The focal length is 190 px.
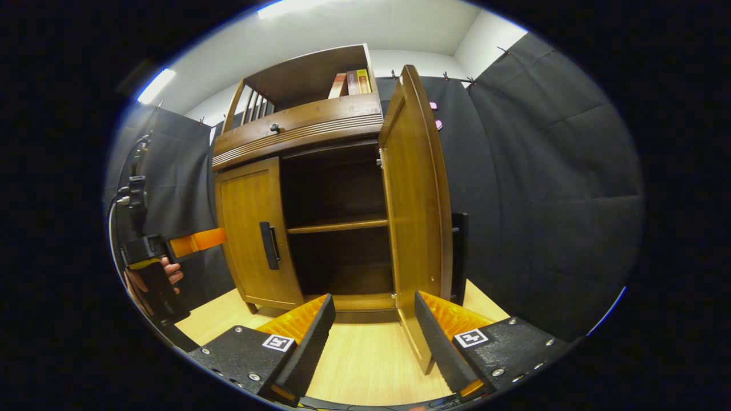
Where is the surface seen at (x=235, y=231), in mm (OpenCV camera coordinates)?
(-418, 78, 470)

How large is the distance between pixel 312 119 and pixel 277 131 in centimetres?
10.9

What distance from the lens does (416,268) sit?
0.234 metres

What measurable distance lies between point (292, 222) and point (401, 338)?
520 millimetres

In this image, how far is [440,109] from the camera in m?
0.909

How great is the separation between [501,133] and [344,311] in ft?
4.335

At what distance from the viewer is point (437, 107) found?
2.983 feet

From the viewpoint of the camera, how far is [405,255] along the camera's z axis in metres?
0.310

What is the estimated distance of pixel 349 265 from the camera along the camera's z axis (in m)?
0.850

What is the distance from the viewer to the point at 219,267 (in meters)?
0.951

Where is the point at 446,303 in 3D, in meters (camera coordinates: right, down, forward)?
(0.059, 0.079, 0.109)

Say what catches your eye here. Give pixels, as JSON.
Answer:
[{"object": "black cloth wall", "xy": [542, 171]}]

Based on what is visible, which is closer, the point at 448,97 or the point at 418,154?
the point at 418,154

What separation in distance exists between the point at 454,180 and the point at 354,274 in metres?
0.766

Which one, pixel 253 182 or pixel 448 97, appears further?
pixel 448 97

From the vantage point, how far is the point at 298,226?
496mm

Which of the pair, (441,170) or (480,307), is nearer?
(441,170)

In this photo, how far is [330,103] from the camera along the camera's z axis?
42.1 cm
